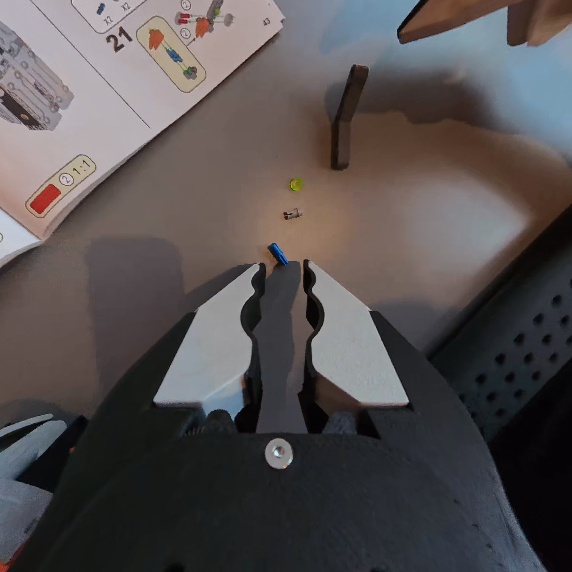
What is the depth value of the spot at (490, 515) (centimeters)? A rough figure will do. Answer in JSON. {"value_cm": 4}
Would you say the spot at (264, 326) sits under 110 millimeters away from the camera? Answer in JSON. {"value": false}
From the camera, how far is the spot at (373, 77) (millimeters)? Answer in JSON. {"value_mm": 155}
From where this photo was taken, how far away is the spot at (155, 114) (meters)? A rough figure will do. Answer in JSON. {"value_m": 0.13}
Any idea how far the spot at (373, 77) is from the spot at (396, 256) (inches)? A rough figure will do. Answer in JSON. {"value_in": 5}
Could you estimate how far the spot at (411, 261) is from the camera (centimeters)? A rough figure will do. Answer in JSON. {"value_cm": 18}
